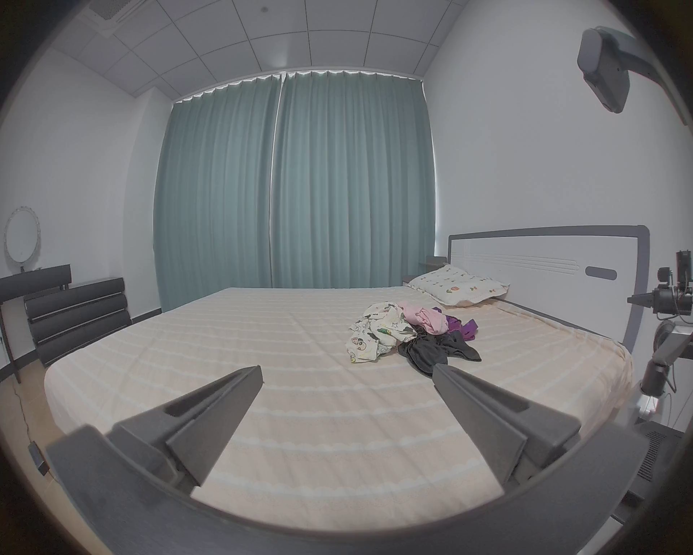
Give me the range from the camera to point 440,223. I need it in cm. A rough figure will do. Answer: around 173 centimeters
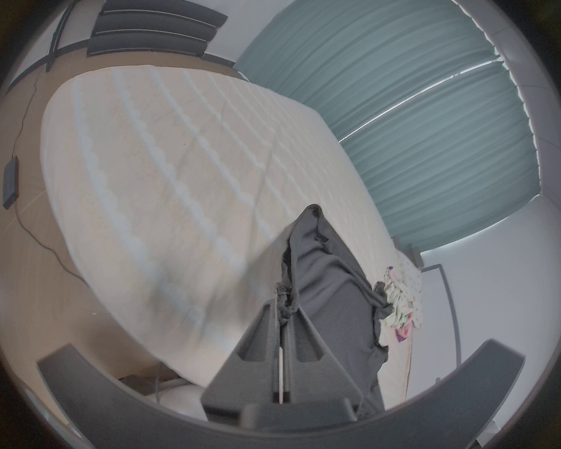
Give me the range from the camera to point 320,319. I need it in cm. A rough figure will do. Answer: around 21 centimeters
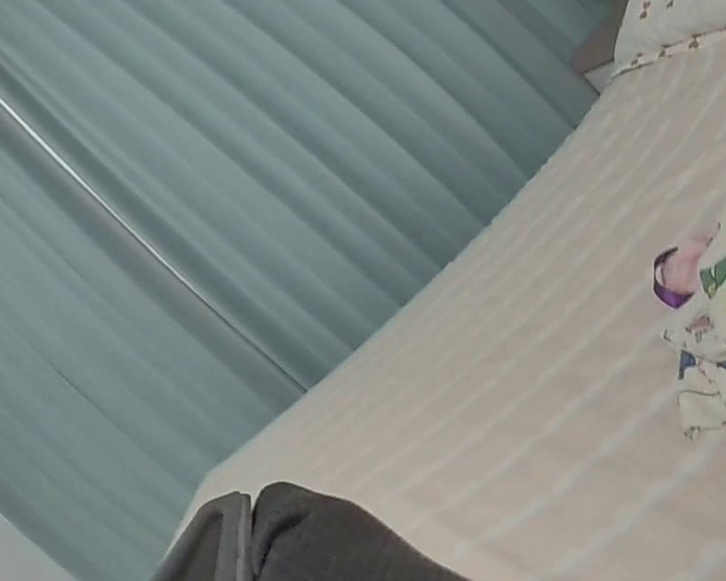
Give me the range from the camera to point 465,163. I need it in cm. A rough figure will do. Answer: around 145 centimeters
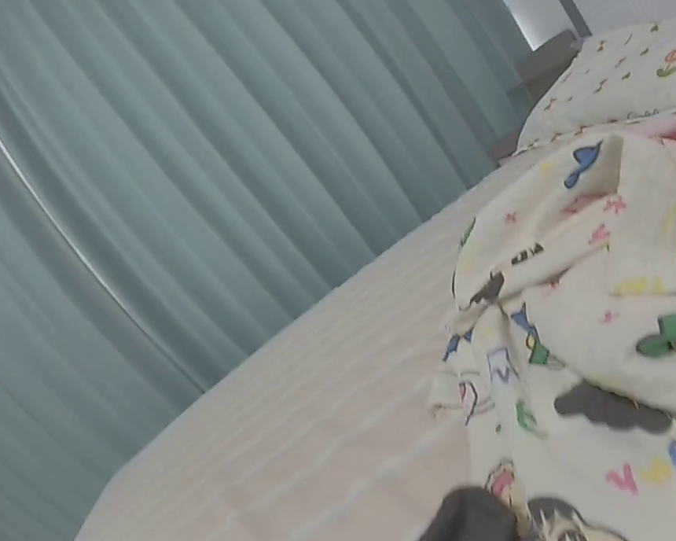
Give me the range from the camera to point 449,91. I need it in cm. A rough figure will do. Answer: around 142 centimeters
